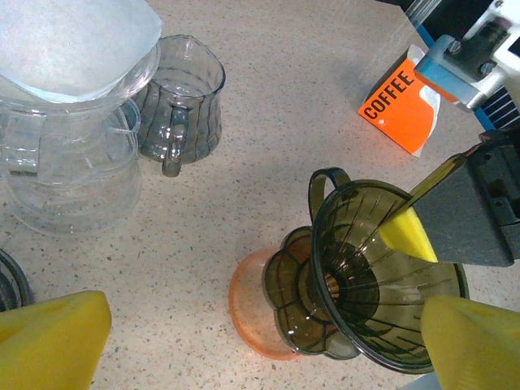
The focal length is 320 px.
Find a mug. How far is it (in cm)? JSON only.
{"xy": [179, 132], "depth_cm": 27.5}
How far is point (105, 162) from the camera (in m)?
0.211
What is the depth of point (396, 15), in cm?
75.6
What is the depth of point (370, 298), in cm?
22.4
